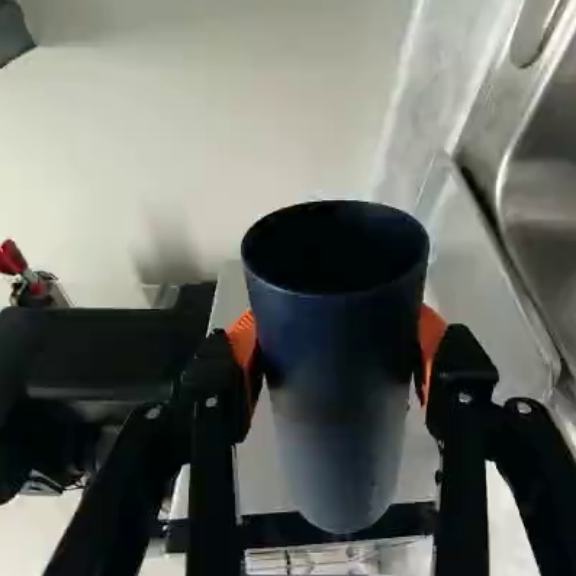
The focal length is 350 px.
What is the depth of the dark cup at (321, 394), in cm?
16.9
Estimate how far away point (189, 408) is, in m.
0.120
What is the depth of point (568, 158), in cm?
35.2
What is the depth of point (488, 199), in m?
0.389
